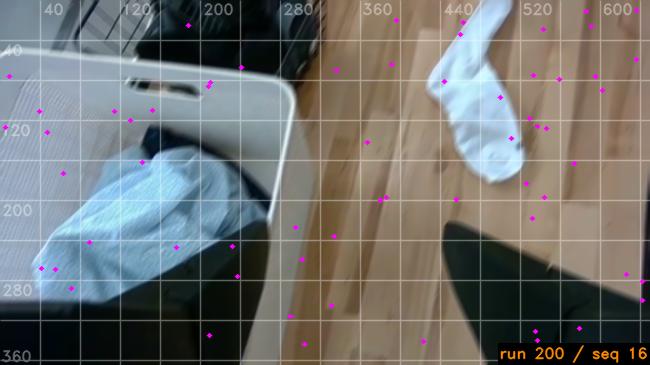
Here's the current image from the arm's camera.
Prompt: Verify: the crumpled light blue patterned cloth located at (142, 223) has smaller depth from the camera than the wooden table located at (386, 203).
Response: Yes.

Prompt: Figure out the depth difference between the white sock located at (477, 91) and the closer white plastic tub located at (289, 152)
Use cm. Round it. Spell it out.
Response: Nineteen centimetres.

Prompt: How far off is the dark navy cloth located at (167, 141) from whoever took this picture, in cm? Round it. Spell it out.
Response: Forty-one centimetres.

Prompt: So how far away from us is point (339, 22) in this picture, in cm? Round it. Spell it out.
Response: Fifty-two centimetres.

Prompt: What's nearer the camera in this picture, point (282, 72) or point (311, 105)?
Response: Point (282, 72).

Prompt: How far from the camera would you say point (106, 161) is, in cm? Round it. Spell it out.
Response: Thirty-nine centimetres.

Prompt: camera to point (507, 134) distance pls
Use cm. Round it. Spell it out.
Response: Forty-three centimetres.

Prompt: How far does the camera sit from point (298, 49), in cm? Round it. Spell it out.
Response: Forty-two centimetres.

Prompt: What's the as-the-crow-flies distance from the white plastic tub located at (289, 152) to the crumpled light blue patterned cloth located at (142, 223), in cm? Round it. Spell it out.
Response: Fourteen centimetres.

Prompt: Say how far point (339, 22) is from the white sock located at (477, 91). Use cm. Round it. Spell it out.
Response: Twenty-four centimetres.

